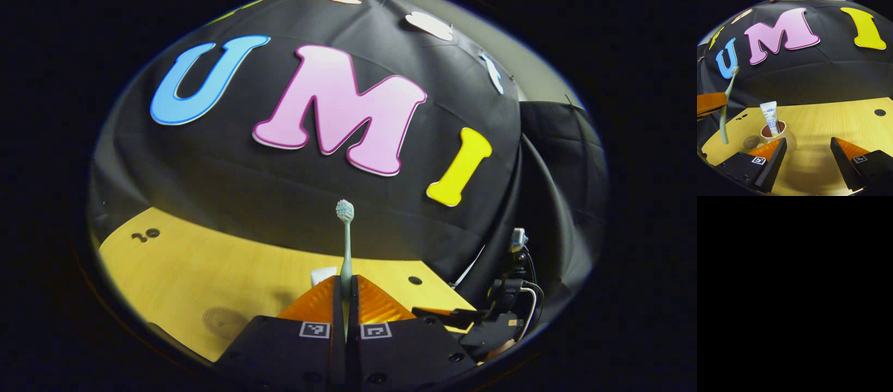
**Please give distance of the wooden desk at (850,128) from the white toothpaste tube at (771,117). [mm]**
237 millimeters

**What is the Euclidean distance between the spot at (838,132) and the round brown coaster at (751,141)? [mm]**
337 millimeters

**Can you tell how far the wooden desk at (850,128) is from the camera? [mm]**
221 millimeters

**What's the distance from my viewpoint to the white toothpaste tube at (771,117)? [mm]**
198 millimeters

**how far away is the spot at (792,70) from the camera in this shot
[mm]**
377 millimeters

